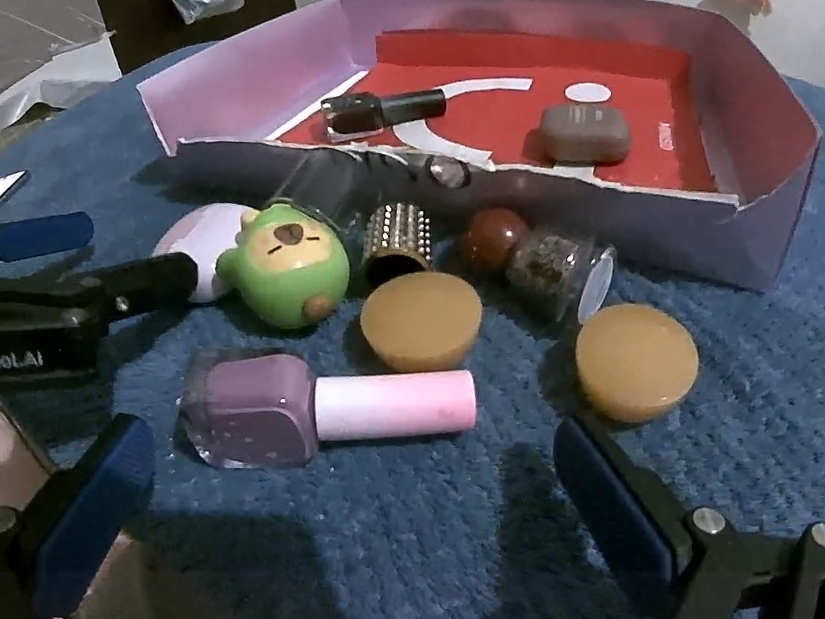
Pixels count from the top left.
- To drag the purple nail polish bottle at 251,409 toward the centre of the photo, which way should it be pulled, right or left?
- Right
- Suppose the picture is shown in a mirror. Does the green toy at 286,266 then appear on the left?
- No
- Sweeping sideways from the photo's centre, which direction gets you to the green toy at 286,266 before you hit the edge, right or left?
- Left
